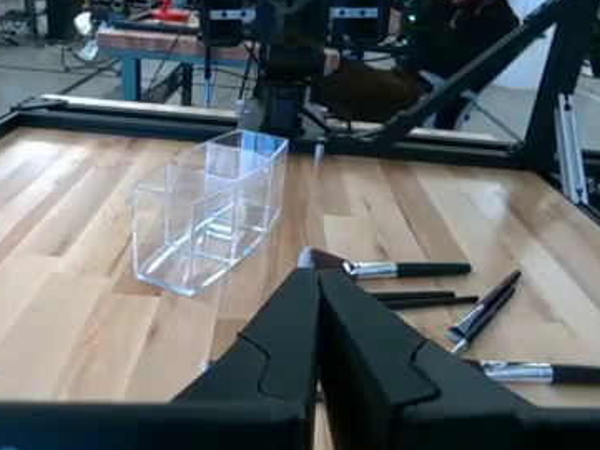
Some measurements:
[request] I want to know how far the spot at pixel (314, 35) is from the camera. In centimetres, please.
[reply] 52.5
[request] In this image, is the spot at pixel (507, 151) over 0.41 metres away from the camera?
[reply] Yes
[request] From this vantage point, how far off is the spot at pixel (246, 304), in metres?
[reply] 0.404
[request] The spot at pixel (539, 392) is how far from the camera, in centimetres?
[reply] 35.2
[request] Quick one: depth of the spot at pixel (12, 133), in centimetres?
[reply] 69.7
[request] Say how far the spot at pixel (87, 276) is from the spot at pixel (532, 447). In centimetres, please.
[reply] 42.0
